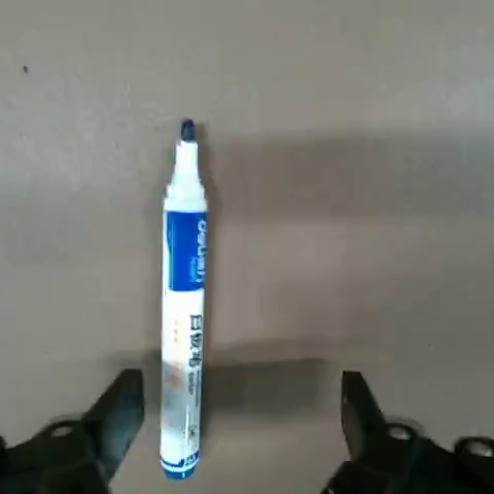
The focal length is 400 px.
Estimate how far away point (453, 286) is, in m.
0.16
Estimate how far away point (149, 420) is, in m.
0.17
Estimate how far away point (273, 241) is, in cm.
15.2
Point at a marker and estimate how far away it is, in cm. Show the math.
Location: (184, 310)
Edge pixels: (162, 299), (204, 299)
Size in pixels = 204 - 162 = 42 px
Physical size ≈ 1.5 cm
Distance = focal length * physical size / size in pixels = 400 * 1.5 / 42 = 14.3 cm
